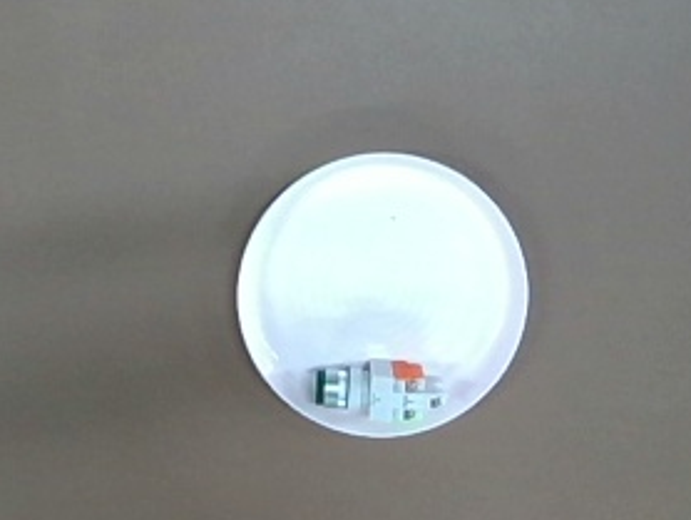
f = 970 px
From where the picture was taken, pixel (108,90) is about 60.5cm away.
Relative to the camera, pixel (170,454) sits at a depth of 64.9cm.
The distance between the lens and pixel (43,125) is 60.8cm.
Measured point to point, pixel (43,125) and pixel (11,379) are 17.2cm apart.
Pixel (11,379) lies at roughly 63.7cm from the camera.
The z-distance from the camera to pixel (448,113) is 61.5cm.
